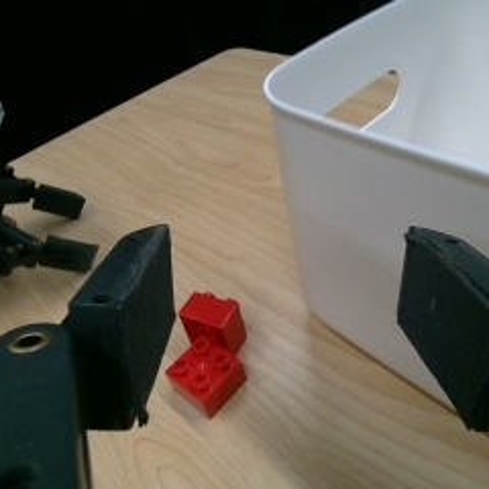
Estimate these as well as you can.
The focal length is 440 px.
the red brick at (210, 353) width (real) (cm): 3.5
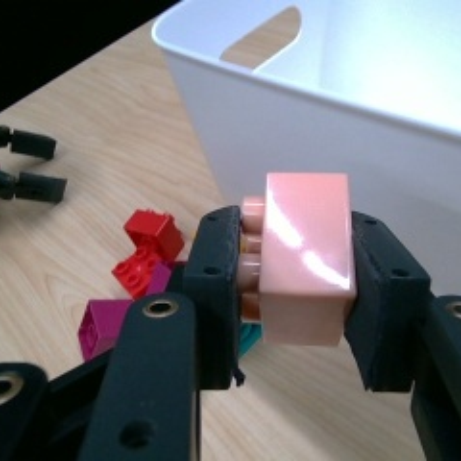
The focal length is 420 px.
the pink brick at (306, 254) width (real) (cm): 2.0
